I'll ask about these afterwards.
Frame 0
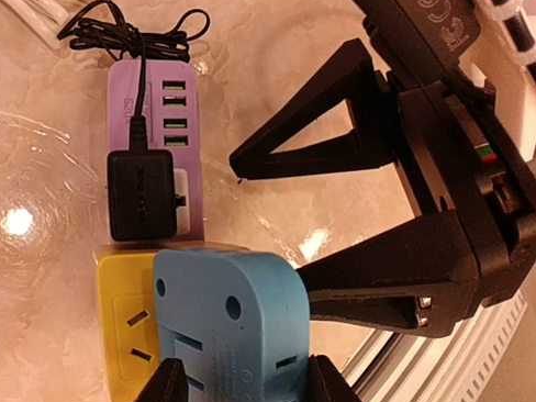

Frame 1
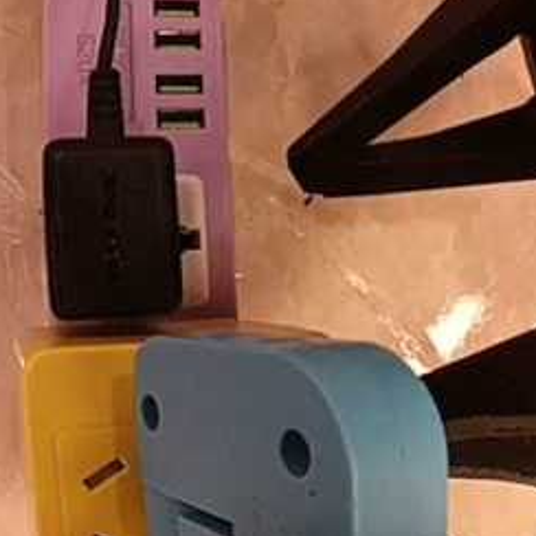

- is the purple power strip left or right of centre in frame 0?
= left
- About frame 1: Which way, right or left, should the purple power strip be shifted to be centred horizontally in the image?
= right
